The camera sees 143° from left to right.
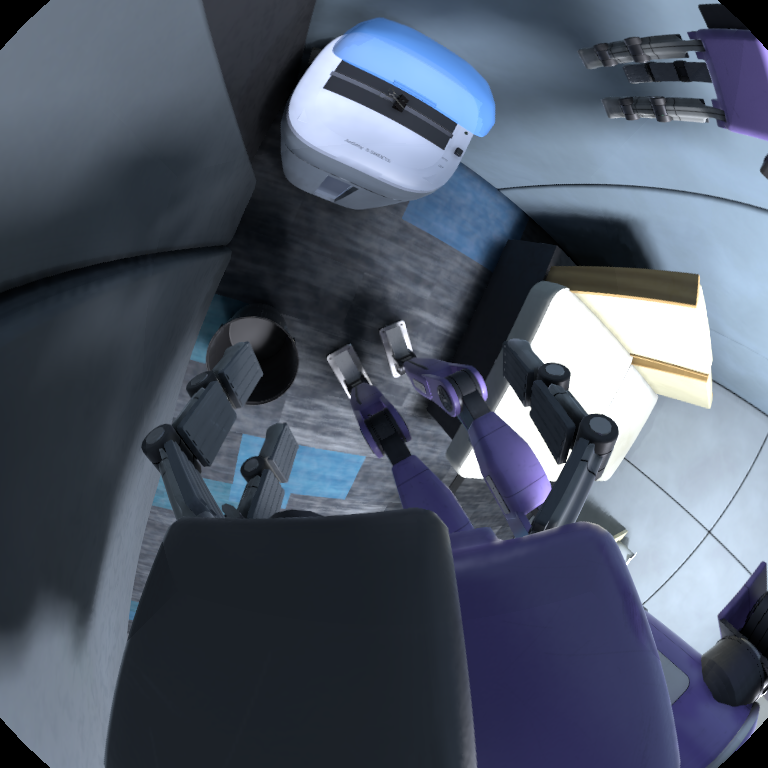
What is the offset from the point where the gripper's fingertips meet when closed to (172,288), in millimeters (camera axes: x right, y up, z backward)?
(-278, 124, -168)

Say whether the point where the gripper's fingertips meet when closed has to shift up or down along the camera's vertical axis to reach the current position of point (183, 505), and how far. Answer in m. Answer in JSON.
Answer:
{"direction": "down", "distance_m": 0.032}

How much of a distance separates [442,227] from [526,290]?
367mm

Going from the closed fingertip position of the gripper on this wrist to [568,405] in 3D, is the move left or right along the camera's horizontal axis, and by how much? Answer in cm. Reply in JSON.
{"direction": "right", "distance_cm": 6.7}

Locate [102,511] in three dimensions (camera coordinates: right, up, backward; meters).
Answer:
(-0.363, -0.164, -0.252)

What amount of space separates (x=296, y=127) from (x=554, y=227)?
1.065m

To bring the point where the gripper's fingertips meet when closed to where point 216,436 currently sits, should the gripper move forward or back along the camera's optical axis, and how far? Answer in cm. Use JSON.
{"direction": "back", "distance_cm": 4.8}

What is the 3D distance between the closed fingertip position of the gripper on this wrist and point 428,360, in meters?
0.760

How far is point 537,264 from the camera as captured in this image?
916 millimetres

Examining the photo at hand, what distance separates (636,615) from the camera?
0.88 inches

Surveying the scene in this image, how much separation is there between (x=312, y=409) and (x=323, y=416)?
0.055 meters

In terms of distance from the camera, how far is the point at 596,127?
36.3cm

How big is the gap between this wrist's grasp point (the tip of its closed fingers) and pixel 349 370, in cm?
91.6

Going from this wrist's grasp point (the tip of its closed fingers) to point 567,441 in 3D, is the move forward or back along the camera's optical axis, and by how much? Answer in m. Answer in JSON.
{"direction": "back", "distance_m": 0.061}

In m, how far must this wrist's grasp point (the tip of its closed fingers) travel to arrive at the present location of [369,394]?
0.675

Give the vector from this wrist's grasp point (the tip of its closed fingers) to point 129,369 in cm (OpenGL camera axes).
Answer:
(-29.2, 1.5, -11.2)

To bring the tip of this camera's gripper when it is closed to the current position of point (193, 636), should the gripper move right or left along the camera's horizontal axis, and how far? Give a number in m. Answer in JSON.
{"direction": "left", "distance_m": 0.016}

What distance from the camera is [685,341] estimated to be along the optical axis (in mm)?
639

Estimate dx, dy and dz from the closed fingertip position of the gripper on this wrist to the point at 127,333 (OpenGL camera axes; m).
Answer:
(-0.250, 0.048, -0.068)

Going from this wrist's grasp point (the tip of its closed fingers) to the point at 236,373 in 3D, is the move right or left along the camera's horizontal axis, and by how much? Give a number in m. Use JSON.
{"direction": "left", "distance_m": 0.067}
